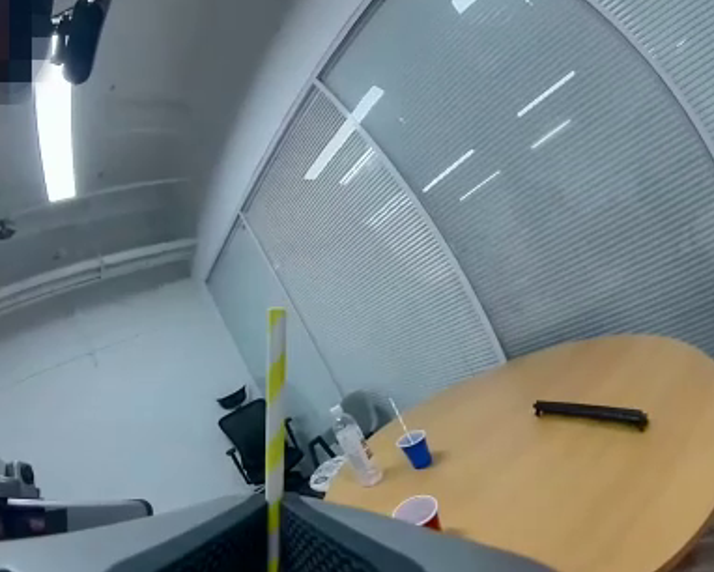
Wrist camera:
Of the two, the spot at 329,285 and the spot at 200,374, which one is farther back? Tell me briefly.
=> The spot at 200,374 sits farther back.
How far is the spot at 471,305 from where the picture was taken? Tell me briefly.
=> The camera is 1.29 metres from the spot at 471,305.
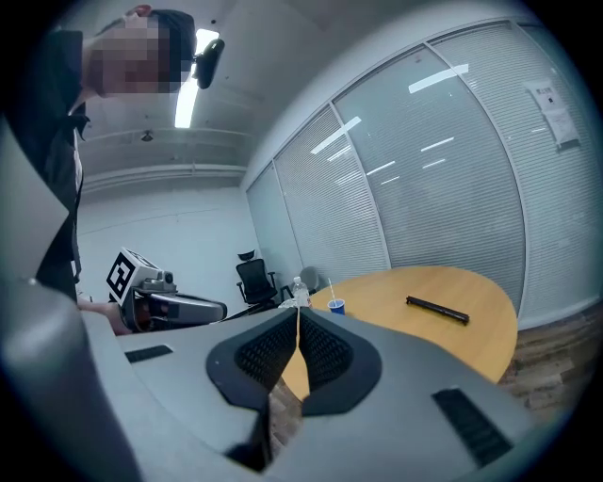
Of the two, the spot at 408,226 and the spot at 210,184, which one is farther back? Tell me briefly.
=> The spot at 210,184 sits farther back.
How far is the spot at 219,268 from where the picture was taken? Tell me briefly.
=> The camera is 2.29 metres from the spot at 219,268.
